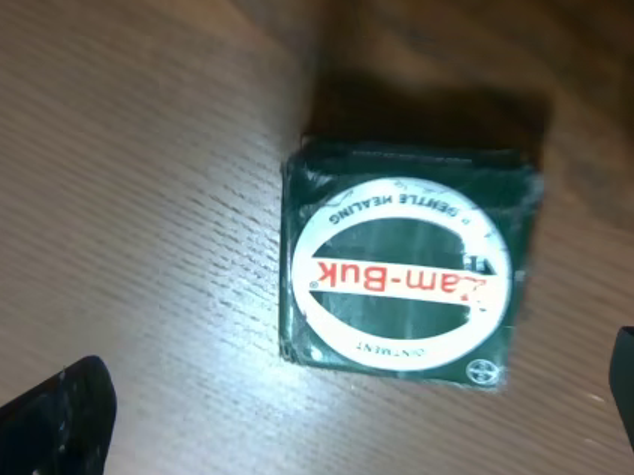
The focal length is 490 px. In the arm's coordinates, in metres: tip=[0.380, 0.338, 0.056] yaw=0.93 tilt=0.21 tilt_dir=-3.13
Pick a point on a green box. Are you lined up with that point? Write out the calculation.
Green box: at (406, 217)
Spot straight below the gripper: (365, 303)
Offset right in the picture ≈ 0.010 m
Offset up in the picture ≈ 0.025 m
Picture right, in the arm's axes = (cos(yaw), sin(yaw)) = (cos(0.93), sin(0.93)) = (0.598, 0.802)
Picture up, in the arm's axes = (-sin(yaw), cos(yaw)) = (-0.802, 0.598)
Move = offset right × picture right + offset up × picture up = 0.010 × (0.598, 0.802) + 0.025 × (-0.802, 0.598) = (-0.014, 0.023) m
Goal = tip + move = (0.380, 0.338) + (-0.014, 0.023) = (0.366, 0.361) m
Length of the move = √((-0.014)² + 0.023²) = 0.027 m
Lined up (within 0.02 m)? 0.027 ≥ 0.02, so no
